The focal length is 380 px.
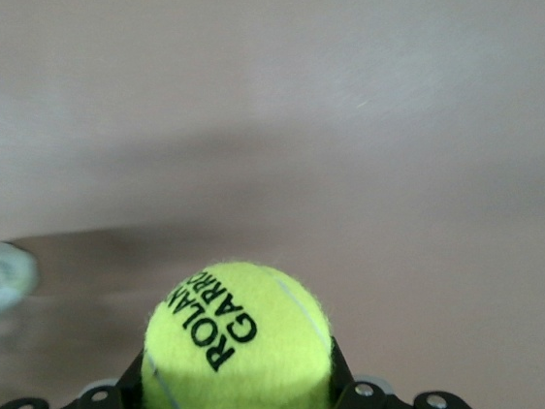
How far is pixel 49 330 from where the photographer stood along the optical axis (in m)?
0.461

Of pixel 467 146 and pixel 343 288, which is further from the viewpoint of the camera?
pixel 343 288

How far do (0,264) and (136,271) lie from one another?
0.456 ft

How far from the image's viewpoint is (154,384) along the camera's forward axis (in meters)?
0.109

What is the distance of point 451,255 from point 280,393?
1.200 feet

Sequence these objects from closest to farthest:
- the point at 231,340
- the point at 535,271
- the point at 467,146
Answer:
the point at 231,340
the point at 467,146
the point at 535,271

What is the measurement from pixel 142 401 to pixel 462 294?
395 mm

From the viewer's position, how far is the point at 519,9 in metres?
0.353

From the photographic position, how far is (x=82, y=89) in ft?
1.286

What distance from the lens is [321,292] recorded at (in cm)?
42.9

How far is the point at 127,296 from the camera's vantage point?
1.457 ft

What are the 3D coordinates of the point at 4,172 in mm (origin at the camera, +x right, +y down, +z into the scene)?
(-304, -37, 418)

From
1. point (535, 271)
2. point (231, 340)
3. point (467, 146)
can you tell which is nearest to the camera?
point (231, 340)

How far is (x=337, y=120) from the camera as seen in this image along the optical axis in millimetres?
385

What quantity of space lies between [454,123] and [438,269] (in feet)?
0.518

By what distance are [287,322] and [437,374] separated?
0.423m

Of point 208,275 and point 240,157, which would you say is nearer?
point 208,275

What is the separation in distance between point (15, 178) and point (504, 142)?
52.9cm

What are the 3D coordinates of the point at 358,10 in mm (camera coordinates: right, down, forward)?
(82, -185, 361)

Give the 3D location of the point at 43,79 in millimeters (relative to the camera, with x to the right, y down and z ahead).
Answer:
(-242, -131, 392)

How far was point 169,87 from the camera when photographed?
1.269ft

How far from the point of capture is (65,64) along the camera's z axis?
15.25 inches
